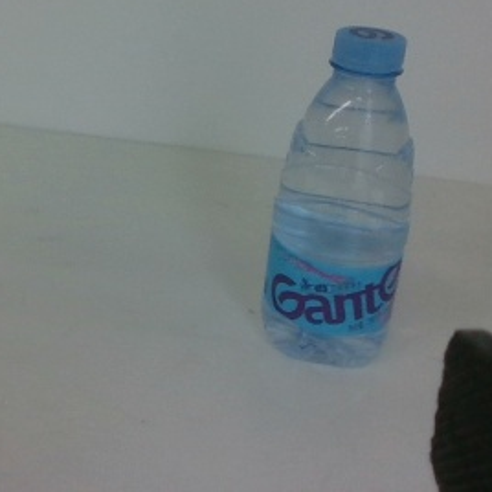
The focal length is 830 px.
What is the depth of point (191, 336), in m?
0.436
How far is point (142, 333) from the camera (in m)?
0.436
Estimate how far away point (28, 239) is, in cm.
51.7
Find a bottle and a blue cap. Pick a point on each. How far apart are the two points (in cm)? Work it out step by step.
Bottle: at (344, 195), depth ≈ 37.7 cm
Blue cap: at (368, 48), depth ≈ 35.1 cm
Difference across the image ≈ 6.3 cm
Depth difference = 37.7 − 35.1 = 2.6 cm
Straight-line distance = √(difference across the image² + depth difference²) = √(6.3² + 2.6²) = 6.8 cm
